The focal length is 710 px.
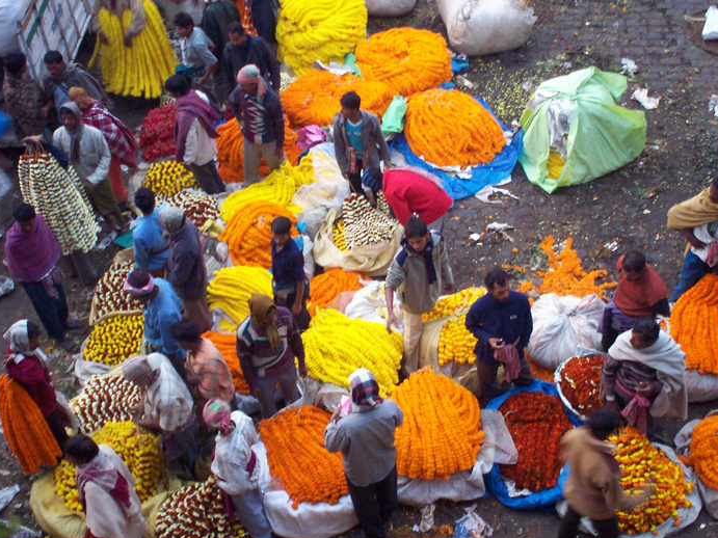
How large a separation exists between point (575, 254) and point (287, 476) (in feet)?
11.1

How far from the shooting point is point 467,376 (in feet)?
17.8

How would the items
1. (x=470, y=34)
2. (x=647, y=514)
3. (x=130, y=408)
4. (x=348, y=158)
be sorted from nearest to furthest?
1. (x=647, y=514)
2. (x=130, y=408)
3. (x=348, y=158)
4. (x=470, y=34)

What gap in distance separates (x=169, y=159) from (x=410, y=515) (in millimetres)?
4793

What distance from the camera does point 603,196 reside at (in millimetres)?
7103

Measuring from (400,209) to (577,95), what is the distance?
257 cm

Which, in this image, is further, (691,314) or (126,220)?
(126,220)

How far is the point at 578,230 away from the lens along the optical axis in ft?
22.4

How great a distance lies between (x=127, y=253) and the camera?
6.64 metres

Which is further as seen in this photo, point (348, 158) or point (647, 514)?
point (348, 158)

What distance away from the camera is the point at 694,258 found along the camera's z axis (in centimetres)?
551

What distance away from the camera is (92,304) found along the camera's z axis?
20.7 ft

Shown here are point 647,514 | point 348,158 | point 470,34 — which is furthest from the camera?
point 470,34

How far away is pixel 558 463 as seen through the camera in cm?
479

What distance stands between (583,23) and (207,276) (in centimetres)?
611

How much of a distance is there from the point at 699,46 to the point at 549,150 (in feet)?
9.83

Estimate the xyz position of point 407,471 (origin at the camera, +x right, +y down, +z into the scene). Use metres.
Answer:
(0.33, 1.36, 4.79)

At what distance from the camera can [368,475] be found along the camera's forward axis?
433 cm

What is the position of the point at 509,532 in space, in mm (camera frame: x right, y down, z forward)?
(1010, 1762, 4719)

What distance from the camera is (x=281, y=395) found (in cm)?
536

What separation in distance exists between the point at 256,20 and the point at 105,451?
6199 millimetres

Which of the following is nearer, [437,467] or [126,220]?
[437,467]

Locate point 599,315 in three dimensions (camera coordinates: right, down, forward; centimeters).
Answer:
(196, 38, 567)
